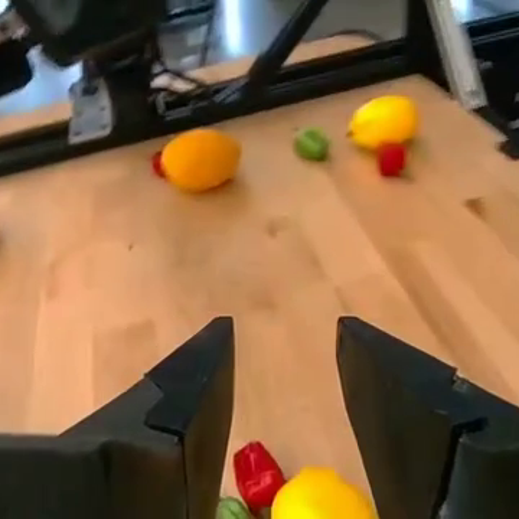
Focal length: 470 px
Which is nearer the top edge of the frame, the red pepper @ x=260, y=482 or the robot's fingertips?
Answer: the robot's fingertips
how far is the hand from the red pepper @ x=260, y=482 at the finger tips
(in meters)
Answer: 0.162
